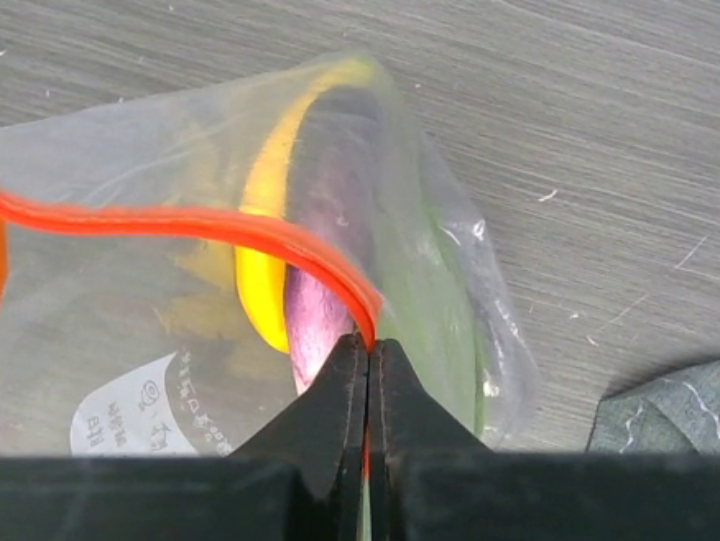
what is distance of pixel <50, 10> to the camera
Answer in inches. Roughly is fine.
Pixel <50, 10> sits about 15 in away.

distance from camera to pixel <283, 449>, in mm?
85 mm or so.

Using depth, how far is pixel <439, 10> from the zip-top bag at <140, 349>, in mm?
Straight line: 268 mm.

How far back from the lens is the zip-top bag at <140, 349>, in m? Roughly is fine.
I'd estimate 0.37 m.

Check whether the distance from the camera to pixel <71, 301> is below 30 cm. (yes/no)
no

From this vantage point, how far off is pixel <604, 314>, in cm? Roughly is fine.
Approximately 38 cm.

